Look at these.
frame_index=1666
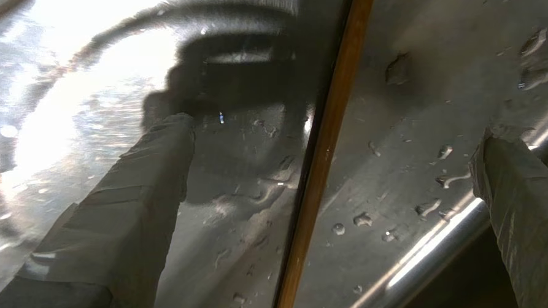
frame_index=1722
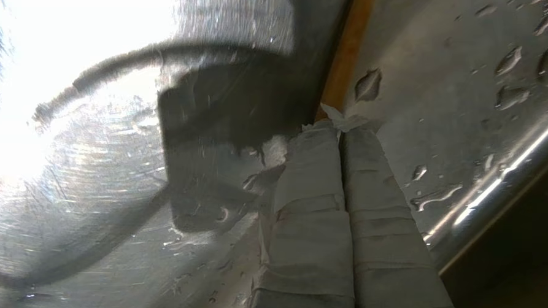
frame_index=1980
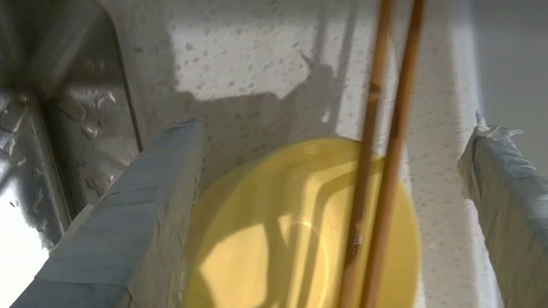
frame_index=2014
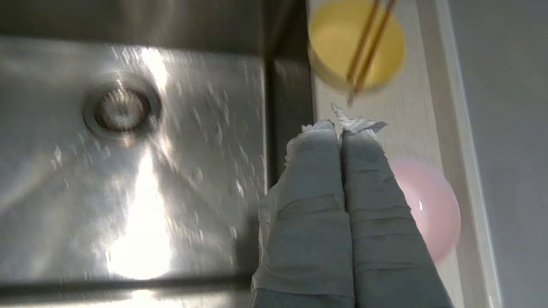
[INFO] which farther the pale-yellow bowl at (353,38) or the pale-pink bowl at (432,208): The pale-yellow bowl.
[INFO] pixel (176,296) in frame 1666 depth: 173 mm.
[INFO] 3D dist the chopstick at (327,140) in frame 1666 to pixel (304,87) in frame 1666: 23 mm.
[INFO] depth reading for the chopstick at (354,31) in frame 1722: 124 mm.
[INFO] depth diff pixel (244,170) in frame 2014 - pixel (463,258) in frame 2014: 219 mm.
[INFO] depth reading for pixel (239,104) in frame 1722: 130 mm.
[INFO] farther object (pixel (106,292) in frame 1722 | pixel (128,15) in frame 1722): Pixel (106,292) in frame 1722.
